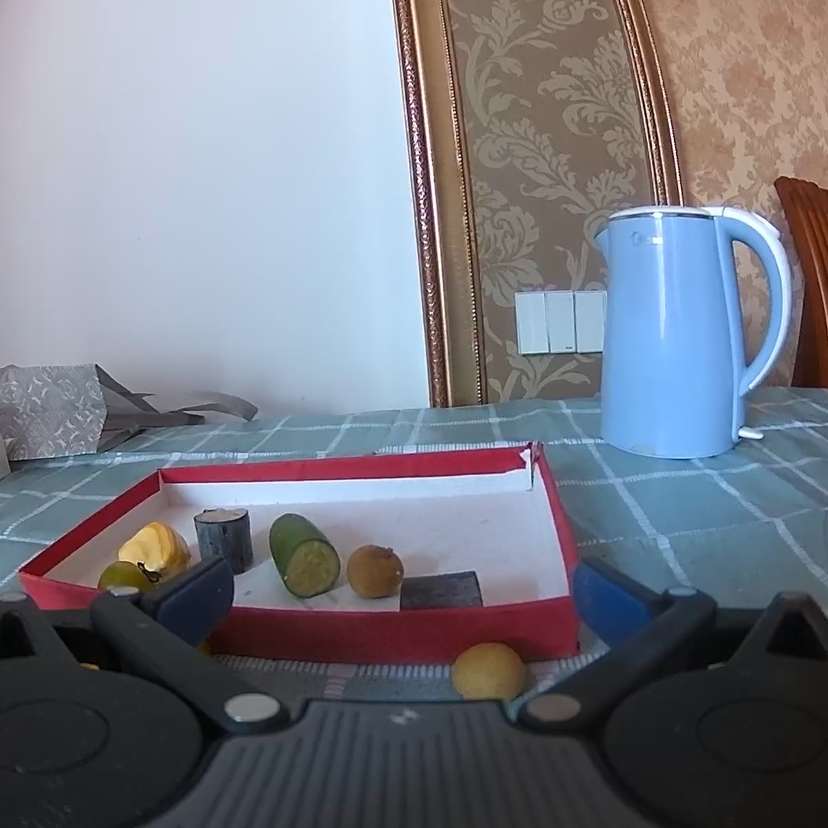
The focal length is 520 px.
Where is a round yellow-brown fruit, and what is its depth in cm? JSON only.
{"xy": [375, 570], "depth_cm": 26.8}
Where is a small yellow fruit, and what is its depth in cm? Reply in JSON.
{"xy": [489, 669], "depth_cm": 18.6}
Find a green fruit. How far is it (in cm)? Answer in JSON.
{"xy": [121, 572], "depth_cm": 25.0}
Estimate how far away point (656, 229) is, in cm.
40.8
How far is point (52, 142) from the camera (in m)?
0.788
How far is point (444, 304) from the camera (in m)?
0.725
